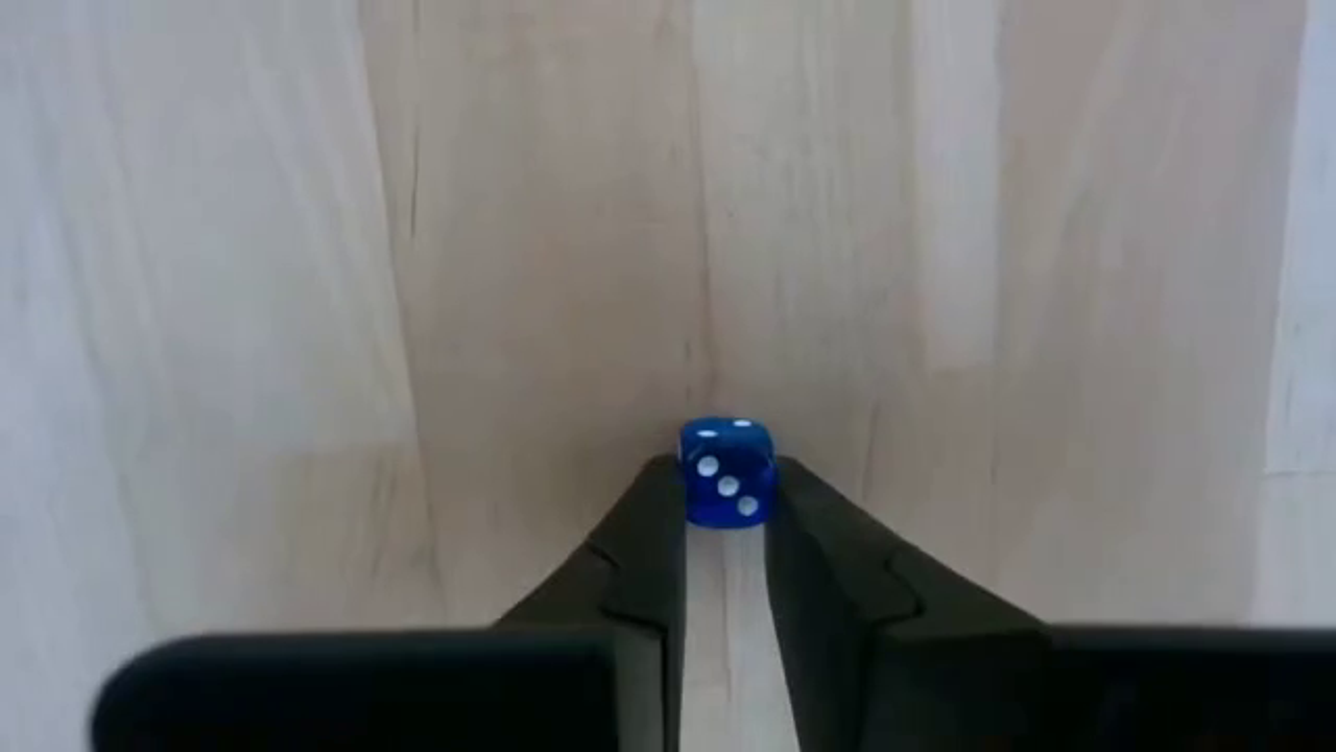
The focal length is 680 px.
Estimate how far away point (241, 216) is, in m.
0.094
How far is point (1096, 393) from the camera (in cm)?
10.5
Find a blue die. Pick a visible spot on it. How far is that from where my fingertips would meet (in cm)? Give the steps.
Where the fingertips would meet: pixel (730, 488), depth ≈ 10.9 cm
Blue die: pixel (725, 448), depth ≈ 9.9 cm
Forward = object depth − fingertip depth = 9.9 − 10.9 = -1.0 cm
Right of the fingertips ≈ -0.2 cm
Down from the fingertips ≈ -0.8 cm
Straight-line distance = √(forward² + right² + down²) = √((-1.0)² + (-0.2)² + (-0.8)²) = 1.3 cm
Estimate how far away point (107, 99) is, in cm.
9.0
